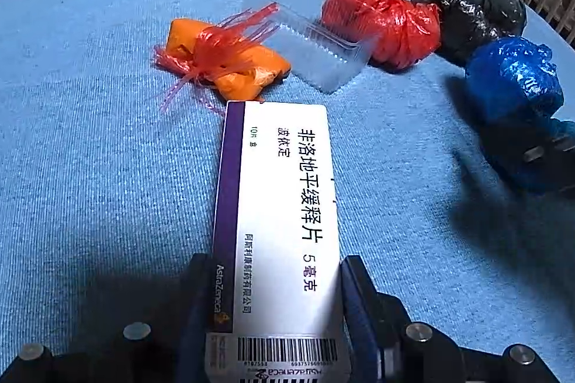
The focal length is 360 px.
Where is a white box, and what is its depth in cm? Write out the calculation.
Position in the image: (280, 204)
Edge pixels: (214, 251), (339, 251)
Span in the image = 339 - 214 = 125 px
Actual span ~ 4.2 cm
Distance = focal length * actual span / span in the image = 360 * 4.2 / 125 = 12.1 cm
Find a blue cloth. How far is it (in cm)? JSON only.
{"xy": [11, 152], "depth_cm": 14.3}
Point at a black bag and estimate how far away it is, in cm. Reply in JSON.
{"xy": [478, 8], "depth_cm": 22.6}
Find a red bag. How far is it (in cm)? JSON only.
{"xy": [383, 21], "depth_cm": 20.2}
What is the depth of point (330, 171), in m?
0.142
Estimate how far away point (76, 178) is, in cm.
14.3
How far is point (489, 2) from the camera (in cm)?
22.5
